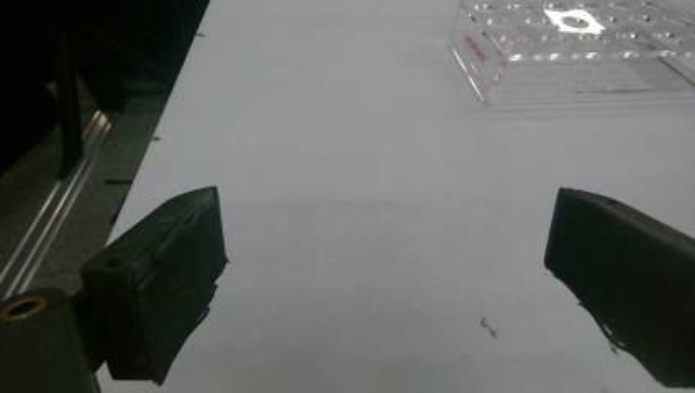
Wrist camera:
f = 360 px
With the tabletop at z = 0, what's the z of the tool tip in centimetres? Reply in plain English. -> The fingertips are 4.0 cm off the tabletop.
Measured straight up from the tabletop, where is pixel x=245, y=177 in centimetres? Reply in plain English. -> Pixel x=245, y=177 is 0.0 cm above the tabletop.
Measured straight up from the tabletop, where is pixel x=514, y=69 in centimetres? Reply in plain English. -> Measured up from the tabletop, pixel x=514, y=69 is at 1.8 cm.
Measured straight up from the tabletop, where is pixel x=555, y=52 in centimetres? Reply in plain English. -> Pixel x=555, y=52 is 3.2 cm above the tabletop.
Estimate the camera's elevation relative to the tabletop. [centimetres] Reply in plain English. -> The camera is 13.1 cm above the tabletop.
